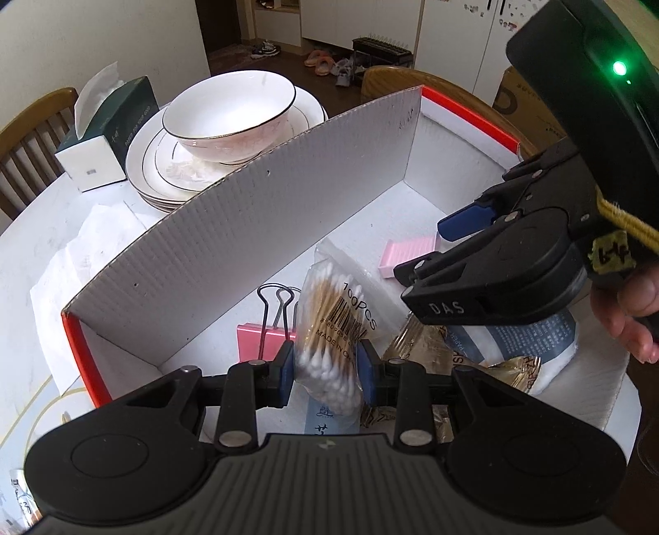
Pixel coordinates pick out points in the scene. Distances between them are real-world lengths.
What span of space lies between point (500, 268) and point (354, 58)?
2.120 m

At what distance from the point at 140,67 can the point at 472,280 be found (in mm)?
1164

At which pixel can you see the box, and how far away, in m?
(247, 214), 0.171 m

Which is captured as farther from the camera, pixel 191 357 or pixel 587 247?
pixel 191 357

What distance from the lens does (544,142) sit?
1136 mm

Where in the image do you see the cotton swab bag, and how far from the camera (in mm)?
(330, 325), 148 mm

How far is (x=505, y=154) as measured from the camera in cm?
17.8

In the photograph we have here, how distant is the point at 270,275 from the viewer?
23.3 centimetres

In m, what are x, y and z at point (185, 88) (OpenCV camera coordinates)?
(-0.533, -0.706, 0.927)

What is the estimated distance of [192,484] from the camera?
0.043m

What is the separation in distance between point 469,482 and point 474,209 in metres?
0.169

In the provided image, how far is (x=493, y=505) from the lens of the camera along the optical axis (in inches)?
1.40

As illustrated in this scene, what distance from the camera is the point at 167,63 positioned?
79.7 cm

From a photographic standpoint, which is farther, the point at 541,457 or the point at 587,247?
the point at 587,247

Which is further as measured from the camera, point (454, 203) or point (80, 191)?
point (80, 191)

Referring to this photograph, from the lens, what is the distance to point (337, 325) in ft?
0.493

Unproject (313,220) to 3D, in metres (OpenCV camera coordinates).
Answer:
(-0.009, -0.039, 0.225)

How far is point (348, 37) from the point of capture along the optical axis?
1.641 metres

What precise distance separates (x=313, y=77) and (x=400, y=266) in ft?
7.051
